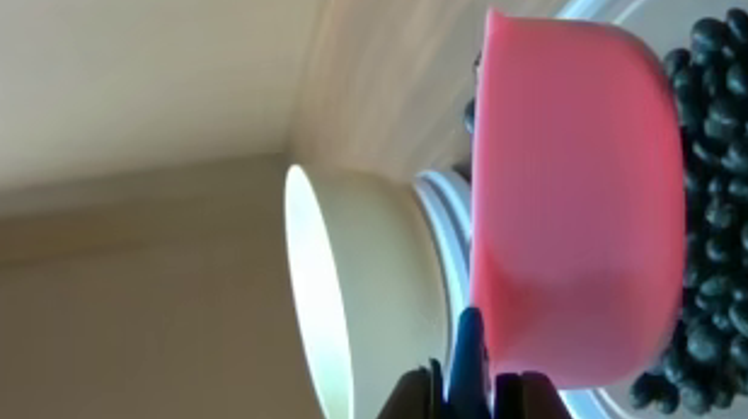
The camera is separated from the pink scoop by 5 inches.
